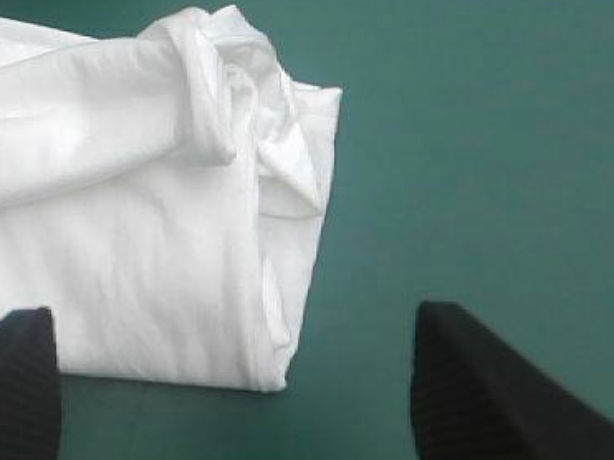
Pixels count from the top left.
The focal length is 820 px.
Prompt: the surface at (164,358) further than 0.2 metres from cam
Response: Yes

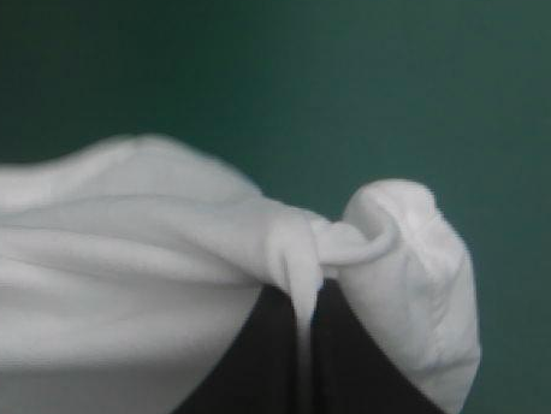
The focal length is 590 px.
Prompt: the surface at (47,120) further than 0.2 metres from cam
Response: Yes

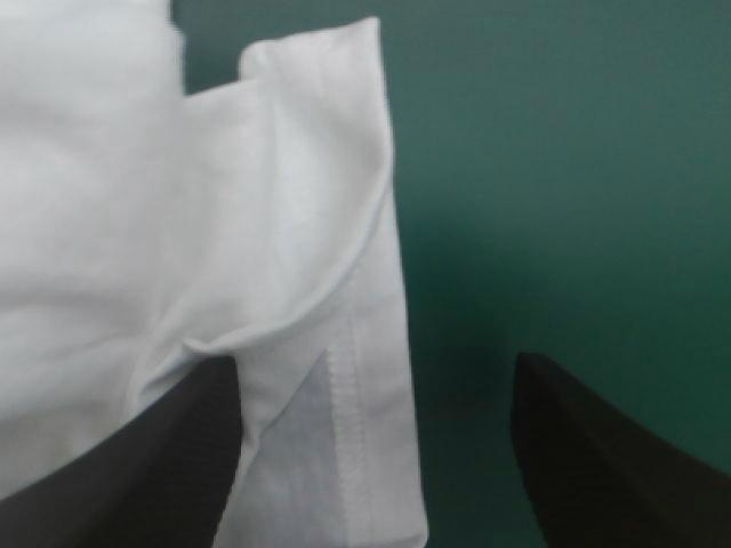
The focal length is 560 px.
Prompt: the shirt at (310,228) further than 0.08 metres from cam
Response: Yes

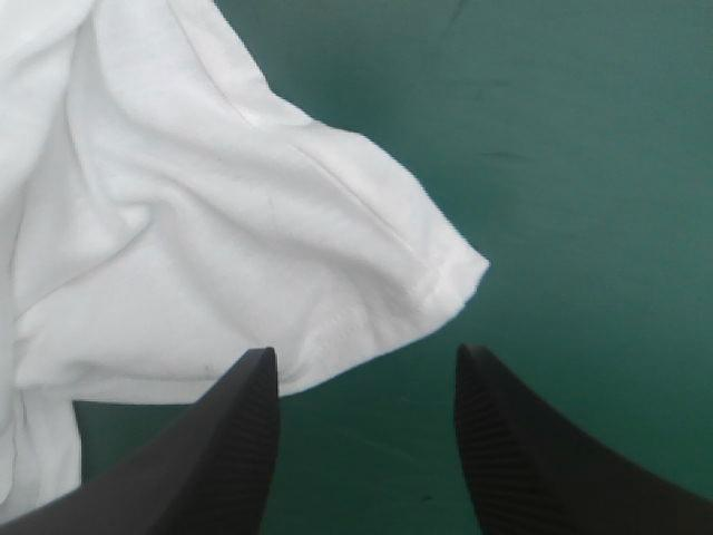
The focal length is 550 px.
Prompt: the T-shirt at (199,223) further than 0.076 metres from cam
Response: Yes

